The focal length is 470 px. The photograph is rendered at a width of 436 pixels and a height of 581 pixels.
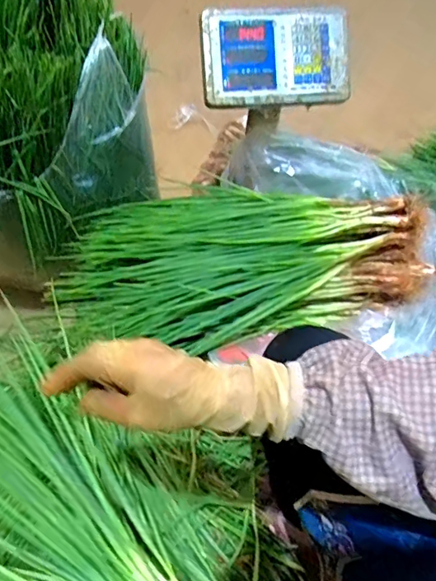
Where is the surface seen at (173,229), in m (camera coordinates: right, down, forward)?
(-0.073, -0.099, 0.764)

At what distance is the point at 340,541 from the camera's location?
472 mm

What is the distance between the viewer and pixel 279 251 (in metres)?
0.711

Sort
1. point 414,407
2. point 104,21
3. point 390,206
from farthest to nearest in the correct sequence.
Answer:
point 390,206
point 104,21
point 414,407

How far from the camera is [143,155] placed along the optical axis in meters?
0.848

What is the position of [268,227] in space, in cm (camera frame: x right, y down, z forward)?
(7.7, -9.9, 74.2)

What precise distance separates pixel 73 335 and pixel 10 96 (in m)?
0.362

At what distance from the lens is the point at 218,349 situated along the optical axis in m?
0.710

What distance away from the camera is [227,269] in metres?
0.710

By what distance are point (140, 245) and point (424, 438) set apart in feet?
1.729

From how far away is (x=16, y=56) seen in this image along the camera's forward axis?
632 millimetres

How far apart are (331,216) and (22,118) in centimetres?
47.9

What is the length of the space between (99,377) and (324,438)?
0.563 feet

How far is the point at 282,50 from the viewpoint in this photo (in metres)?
0.756

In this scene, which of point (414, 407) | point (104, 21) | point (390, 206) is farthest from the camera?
point (390, 206)

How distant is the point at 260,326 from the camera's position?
71.7 cm

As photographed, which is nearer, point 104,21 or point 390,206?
point 104,21

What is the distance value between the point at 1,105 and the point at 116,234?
0.821 feet

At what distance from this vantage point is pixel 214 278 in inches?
27.87

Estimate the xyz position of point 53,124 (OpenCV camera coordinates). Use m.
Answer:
(-0.236, -0.239, 0.664)

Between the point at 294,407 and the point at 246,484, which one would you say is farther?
the point at 246,484

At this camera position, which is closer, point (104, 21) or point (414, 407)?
point (414, 407)

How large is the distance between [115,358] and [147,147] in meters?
0.602
